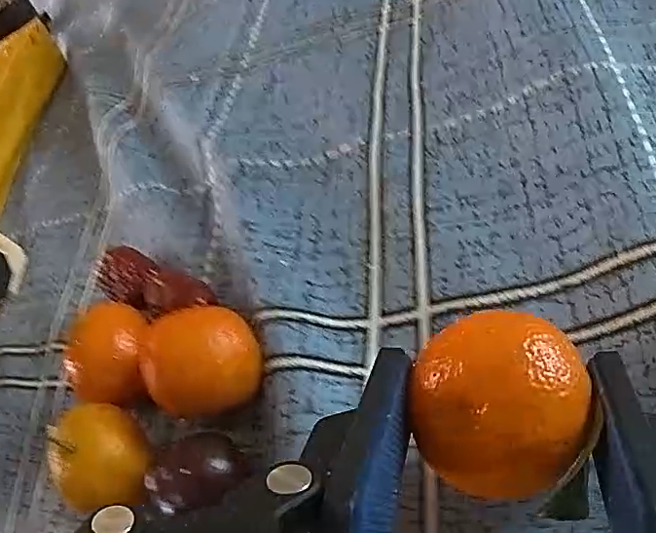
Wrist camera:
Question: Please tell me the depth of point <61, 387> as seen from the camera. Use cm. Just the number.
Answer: 21.7

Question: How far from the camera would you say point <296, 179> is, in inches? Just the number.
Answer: 8.3

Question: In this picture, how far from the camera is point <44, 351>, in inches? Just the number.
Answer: 9.2

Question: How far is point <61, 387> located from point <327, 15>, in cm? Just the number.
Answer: 20.2

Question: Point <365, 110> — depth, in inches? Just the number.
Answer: 8.5

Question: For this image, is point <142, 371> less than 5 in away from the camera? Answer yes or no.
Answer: No.

